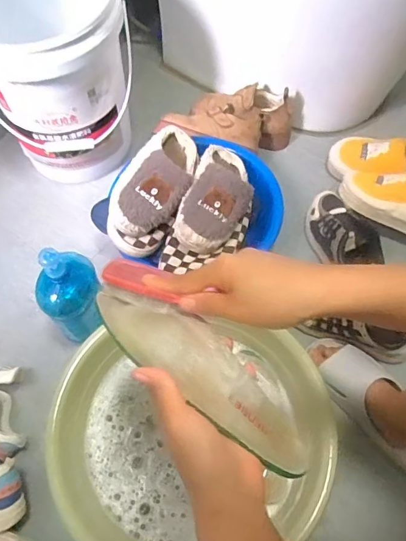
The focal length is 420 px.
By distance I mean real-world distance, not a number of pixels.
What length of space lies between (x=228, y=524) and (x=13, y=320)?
2.274 ft

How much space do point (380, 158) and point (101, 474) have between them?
81.0 centimetres

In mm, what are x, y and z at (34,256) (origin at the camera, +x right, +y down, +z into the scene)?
(-363, -29, 895)

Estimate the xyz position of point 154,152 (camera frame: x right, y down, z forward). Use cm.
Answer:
(-8.9, -21.3, 78.0)

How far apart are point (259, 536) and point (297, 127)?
94.7 cm

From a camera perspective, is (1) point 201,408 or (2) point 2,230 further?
(2) point 2,230

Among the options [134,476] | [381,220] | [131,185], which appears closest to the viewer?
[134,476]

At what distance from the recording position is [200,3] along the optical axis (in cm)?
96.9

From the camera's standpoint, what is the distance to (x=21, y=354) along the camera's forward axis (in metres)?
0.796

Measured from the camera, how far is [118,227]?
2.446 ft

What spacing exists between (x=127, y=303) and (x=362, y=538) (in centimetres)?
56.2

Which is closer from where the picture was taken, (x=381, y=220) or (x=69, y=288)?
(x=69, y=288)

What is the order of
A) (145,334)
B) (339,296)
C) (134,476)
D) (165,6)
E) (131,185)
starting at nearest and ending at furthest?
(339,296), (145,334), (134,476), (131,185), (165,6)

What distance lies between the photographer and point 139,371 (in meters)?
0.316

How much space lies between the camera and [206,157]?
2.685 ft

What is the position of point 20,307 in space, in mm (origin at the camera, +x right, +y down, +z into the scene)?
(-372, 77, 841)

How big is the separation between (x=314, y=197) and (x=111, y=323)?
26.00 inches

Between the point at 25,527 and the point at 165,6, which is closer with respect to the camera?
the point at 25,527

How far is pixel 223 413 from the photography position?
328mm

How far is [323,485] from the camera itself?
555mm

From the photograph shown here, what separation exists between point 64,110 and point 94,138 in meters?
0.081

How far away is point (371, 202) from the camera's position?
2.850 feet

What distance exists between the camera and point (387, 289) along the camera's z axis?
308 mm
